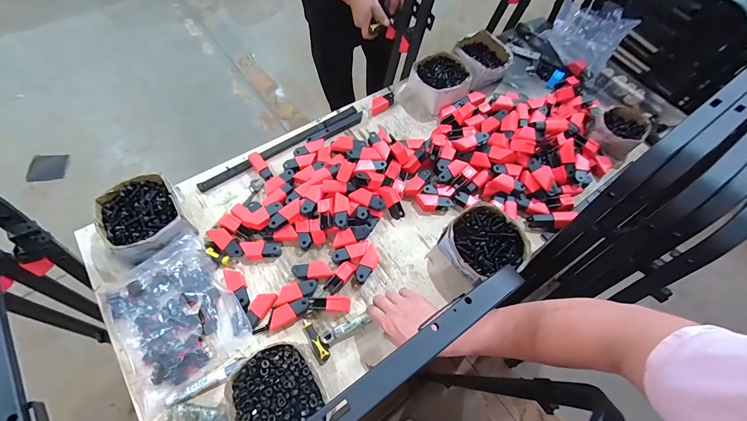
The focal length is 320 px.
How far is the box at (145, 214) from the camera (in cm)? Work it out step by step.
Edges: (101, 238), (176, 197)
Real size across the view: about 17.7 cm
Size in the image = sqrt((176 - 101)^2 + (238 - 197)^2) = 85 px
Distance from the camera = focal length * real size / size in the image = 320 * 17.7 / 85 = 66.6 cm
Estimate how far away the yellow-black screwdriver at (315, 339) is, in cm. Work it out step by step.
Edges: (303, 323), (327, 360)
Real size across the view: about 8.7 cm
Size in the image = sqrt((327 - 303)^2 + (360 - 323)^2) = 44 px
Distance from the camera = focal length * real size / size in the image = 320 * 8.7 / 44 = 63.3 cm
